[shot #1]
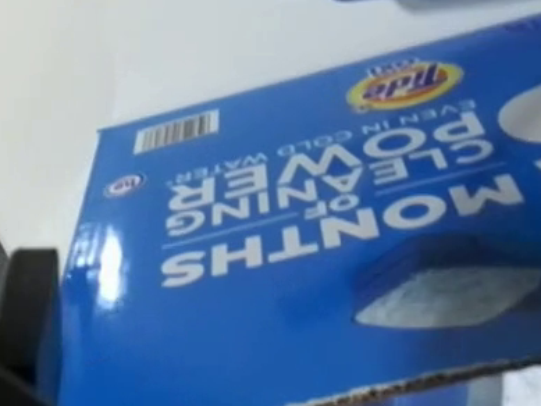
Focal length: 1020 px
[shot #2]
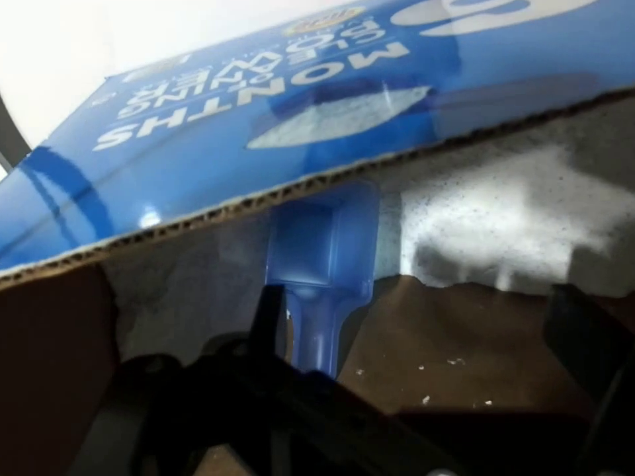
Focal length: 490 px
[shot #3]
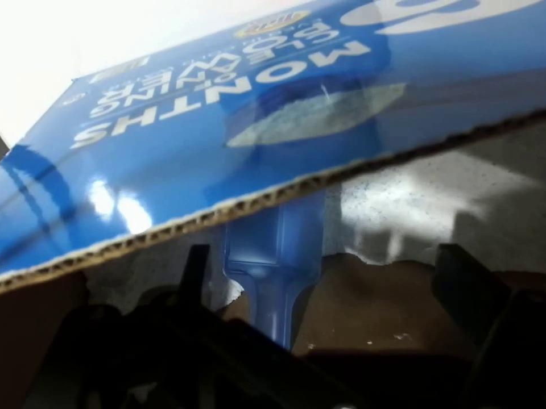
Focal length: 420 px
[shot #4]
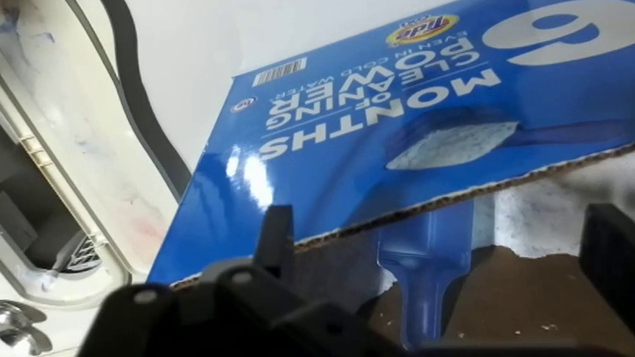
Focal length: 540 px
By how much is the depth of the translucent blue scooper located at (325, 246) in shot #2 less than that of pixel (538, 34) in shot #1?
182 millimetres
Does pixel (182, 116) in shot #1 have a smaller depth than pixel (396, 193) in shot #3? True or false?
false
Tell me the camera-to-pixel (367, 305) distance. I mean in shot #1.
around 303 millimetres
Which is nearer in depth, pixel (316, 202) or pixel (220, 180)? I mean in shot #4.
pixel (316, 202)
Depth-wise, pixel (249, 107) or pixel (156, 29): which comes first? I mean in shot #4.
pixel (249, 107)
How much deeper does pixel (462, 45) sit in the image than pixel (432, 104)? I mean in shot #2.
around 35 millimetres
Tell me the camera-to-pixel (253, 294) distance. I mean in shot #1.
around 323 millimetres
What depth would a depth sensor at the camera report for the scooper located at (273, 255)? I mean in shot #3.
around 253 millimetres
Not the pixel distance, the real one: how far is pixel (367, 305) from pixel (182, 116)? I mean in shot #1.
around 201 millimetres
